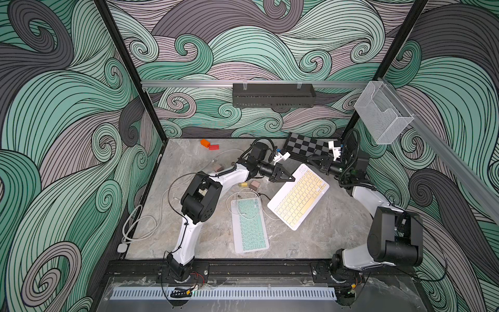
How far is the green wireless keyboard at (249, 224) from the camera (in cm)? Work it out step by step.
Actual size ≈ 14.8 cm
Edges: (233, 226), (265, 223)
Size in pixels = √((265 - 233)² + (226 - 223)²) = 32 px
Focal length ≈ 190 px
Distance from the camera = focal length × actual size / size in pixels = 190 × 14.8 / 32 = 87.9 cm
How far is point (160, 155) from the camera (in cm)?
118.9
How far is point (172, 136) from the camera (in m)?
1.28
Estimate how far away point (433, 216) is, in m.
0.69
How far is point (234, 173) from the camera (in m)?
0.66
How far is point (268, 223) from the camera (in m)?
0.88
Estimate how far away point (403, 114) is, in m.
0.78
